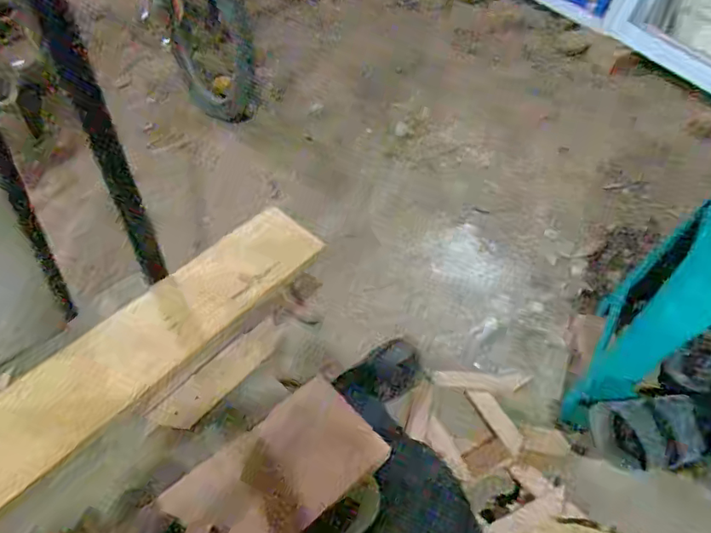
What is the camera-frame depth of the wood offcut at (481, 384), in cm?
101.9
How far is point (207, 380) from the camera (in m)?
0.59
